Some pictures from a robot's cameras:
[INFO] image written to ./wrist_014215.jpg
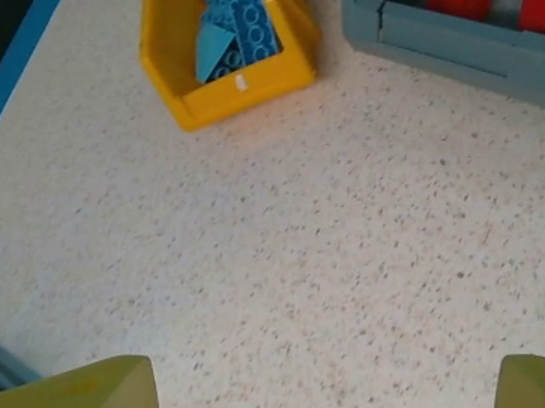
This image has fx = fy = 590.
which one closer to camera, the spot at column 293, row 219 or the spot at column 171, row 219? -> The spot at column 293, row 219
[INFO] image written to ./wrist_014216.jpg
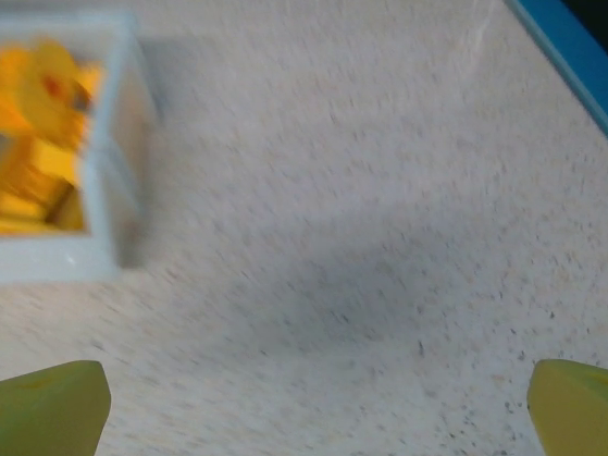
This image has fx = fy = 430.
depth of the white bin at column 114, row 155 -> 24.4 cm
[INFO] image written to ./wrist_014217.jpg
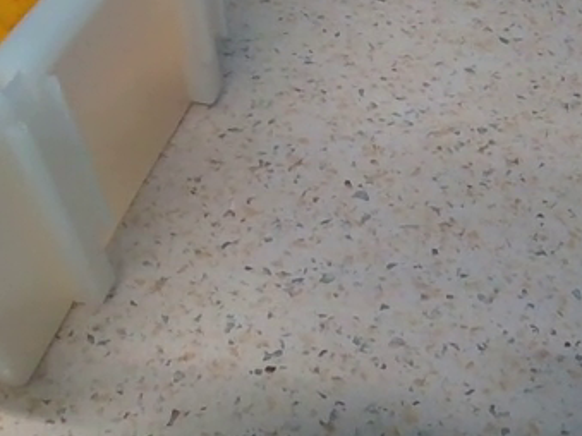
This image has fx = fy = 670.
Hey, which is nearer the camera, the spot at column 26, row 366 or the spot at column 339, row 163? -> The spot at column 26, row 366
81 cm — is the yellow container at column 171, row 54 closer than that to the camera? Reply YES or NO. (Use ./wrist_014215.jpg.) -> YES
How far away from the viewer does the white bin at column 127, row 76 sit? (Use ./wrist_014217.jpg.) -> 19.3 cm
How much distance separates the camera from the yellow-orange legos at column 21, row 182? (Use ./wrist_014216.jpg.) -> 28.3 cm
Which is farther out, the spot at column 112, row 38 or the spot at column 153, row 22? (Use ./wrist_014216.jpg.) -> The spot at column 153, row 22
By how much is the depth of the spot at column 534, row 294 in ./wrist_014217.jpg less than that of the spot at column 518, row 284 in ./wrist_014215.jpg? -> 13.2 cm
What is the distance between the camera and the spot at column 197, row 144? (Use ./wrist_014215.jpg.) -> 49.7 cm
